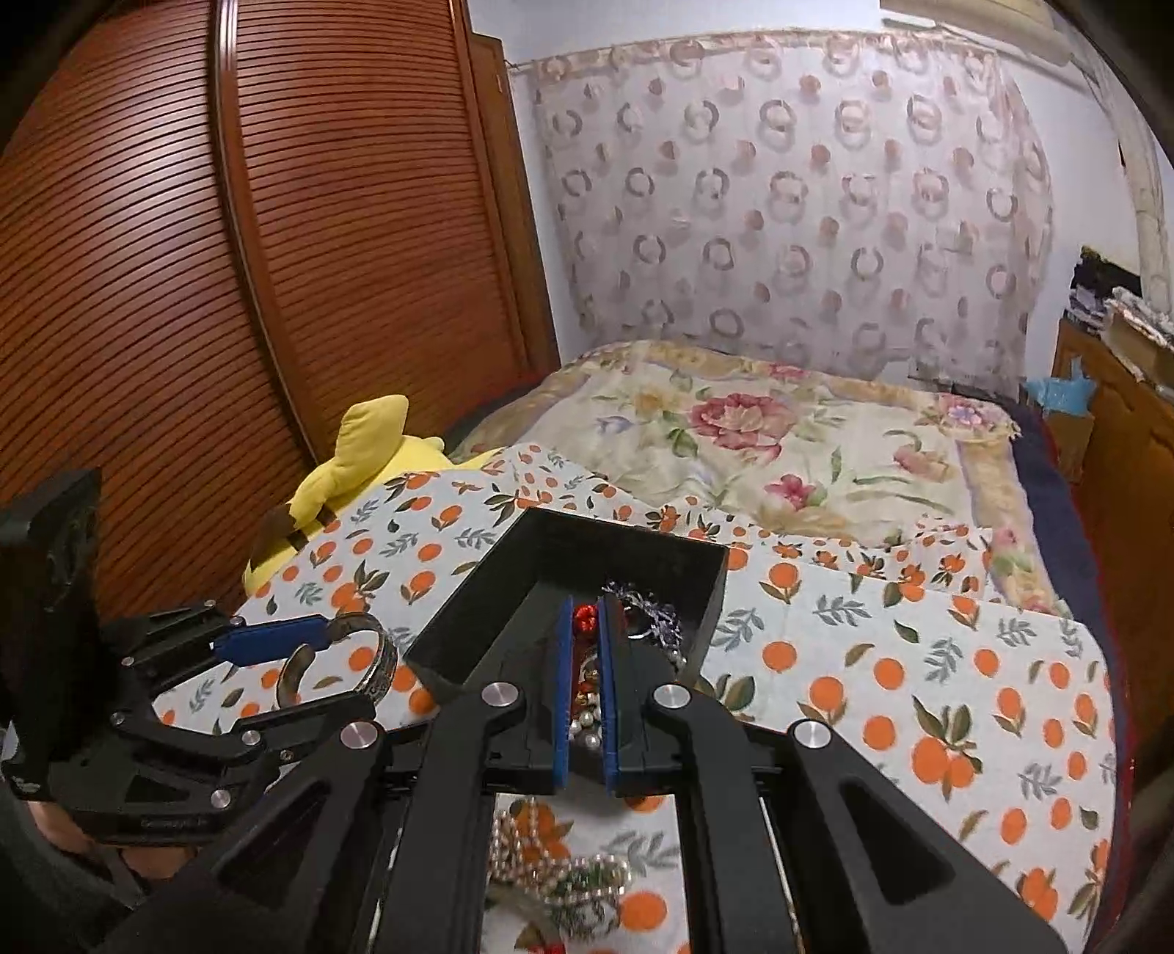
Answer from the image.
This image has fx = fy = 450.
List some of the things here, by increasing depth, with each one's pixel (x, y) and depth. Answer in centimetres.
1. black box: [513, 598]; 28.3 cm
2. yellow plush toy: [372, 447]; 59.8 cm
3. floral blanket: [782, 448]; 89.9 cm

